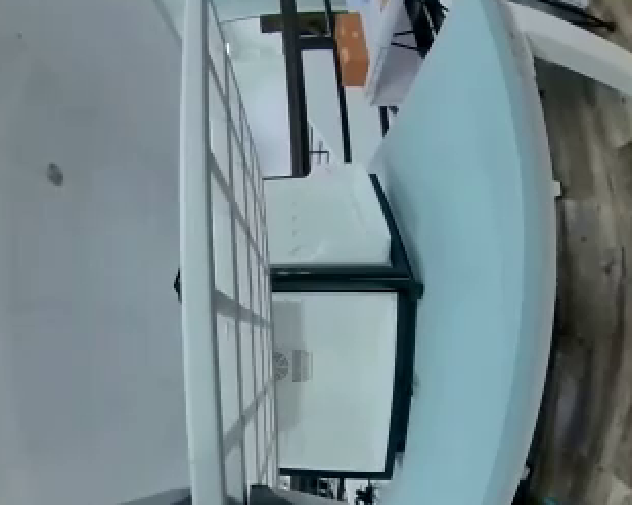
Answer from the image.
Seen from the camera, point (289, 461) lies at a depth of 54.7 cm.
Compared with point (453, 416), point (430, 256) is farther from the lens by 14.4 cm.
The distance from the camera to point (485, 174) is 38.0 cm.
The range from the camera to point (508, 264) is 33.2 cm.
